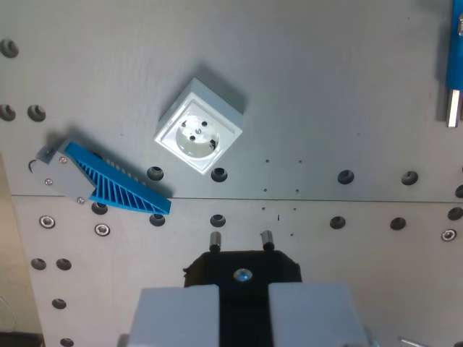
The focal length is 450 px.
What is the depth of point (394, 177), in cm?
49.0
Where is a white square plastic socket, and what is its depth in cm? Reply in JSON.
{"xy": [200, 126], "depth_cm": 41.9}
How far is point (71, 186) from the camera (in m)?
0.441
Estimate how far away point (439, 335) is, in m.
0.614
